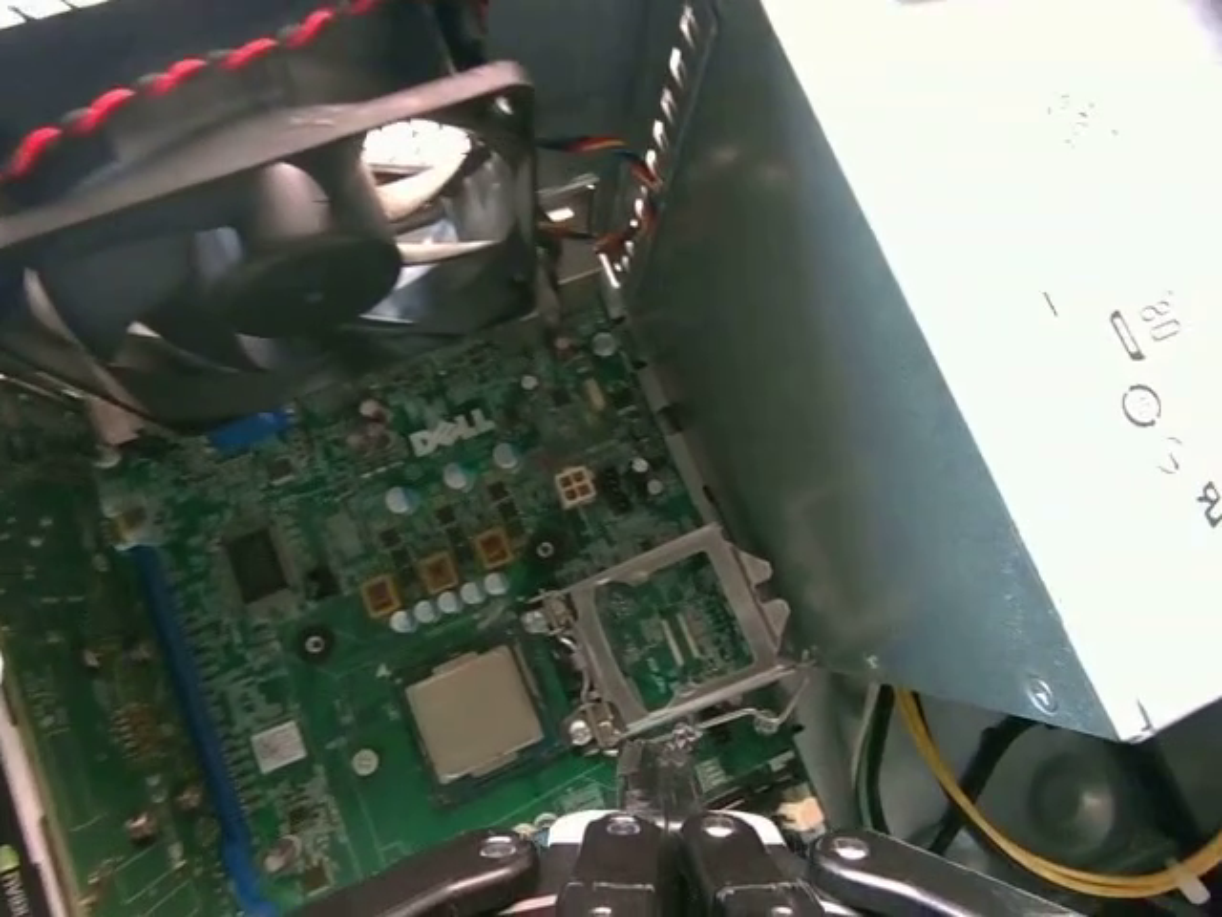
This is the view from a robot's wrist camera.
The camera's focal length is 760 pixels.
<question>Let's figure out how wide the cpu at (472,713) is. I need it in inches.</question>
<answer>1.4</answer>
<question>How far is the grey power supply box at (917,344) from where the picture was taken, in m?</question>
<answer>0.113</answer>
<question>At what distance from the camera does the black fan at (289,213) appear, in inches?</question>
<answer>5.1</answer>
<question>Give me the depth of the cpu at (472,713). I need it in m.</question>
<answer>0.223</answer>
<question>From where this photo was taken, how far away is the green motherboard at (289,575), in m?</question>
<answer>0.230</answer>
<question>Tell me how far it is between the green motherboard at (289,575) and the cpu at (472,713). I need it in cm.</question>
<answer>7.0</answer>
